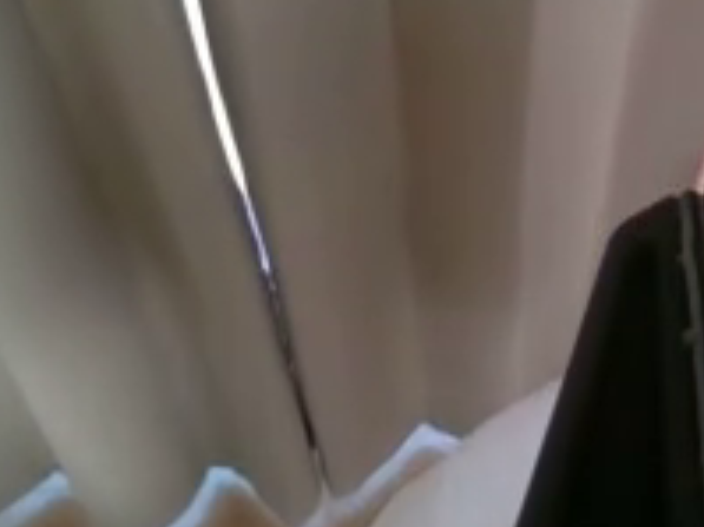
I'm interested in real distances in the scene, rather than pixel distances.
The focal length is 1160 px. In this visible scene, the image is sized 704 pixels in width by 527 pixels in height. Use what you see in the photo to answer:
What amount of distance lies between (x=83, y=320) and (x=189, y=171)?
0.246 meters

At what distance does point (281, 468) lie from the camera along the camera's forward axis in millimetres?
1230

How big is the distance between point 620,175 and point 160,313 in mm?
399

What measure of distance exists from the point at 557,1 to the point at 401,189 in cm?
24.5

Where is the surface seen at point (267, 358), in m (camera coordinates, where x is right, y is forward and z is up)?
(-0.066, 1.024, -0.081)

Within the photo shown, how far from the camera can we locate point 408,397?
1.255 meters

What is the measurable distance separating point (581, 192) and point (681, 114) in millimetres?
106

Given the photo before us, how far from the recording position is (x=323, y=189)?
2.880 ft

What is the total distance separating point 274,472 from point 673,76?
605 millimetres

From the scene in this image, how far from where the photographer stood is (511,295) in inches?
41.19

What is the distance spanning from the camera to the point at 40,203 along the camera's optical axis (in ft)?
2.899

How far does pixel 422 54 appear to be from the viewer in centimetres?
79.6

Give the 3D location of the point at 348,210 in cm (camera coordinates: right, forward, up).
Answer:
(0.1, 91.7, 4.1)

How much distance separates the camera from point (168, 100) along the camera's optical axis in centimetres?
76.2

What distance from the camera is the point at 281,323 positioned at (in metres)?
0.995

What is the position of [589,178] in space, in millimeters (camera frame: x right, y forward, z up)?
(190, 920, 69)

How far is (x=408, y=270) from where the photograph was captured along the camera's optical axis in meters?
1.046
